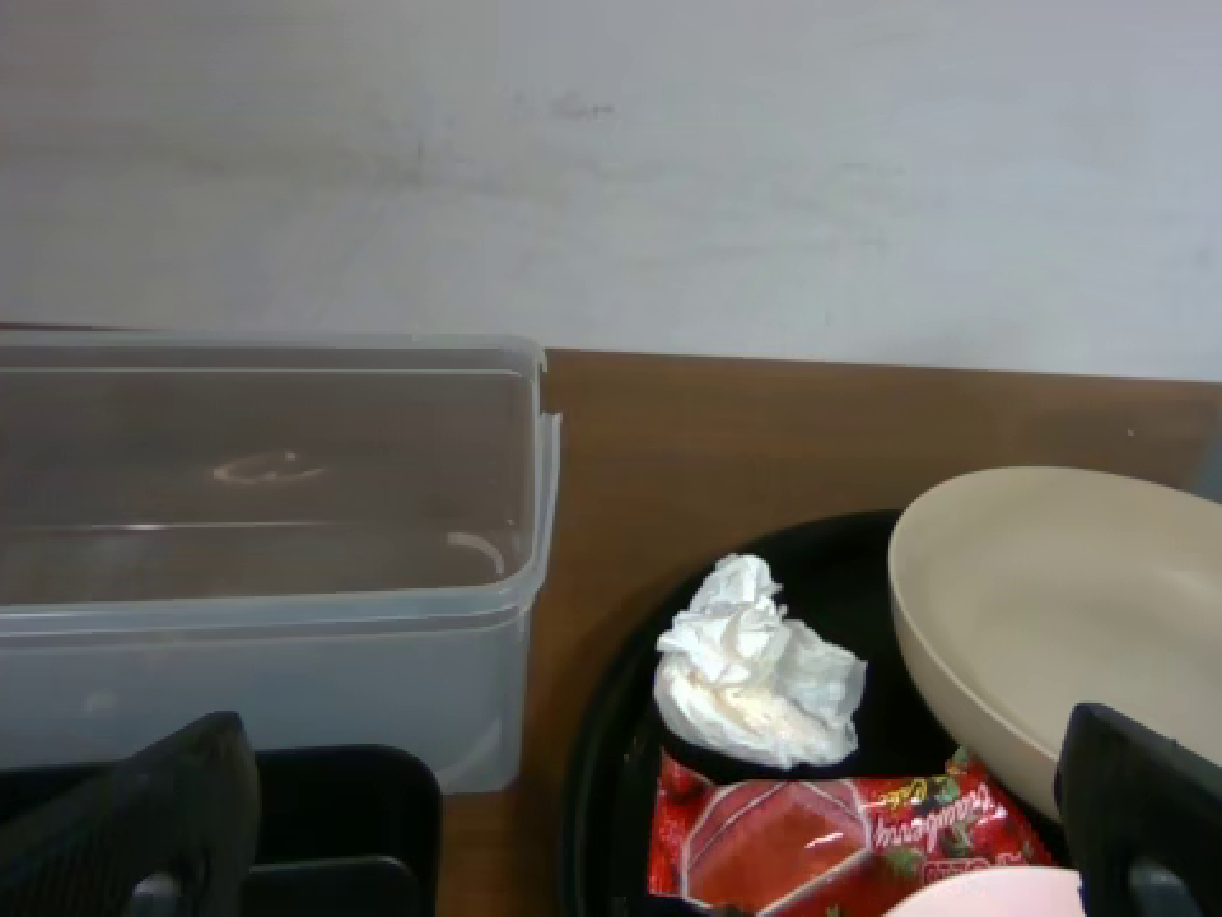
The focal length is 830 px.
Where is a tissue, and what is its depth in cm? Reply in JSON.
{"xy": [759, 686], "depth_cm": 29.7}
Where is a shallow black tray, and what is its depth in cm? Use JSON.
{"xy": [347, 852], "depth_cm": 25.7}
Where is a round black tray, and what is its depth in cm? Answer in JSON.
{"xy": [828, 556], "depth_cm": 41.0}
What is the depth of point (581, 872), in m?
0.251
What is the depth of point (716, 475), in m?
0.485
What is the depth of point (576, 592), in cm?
38.9
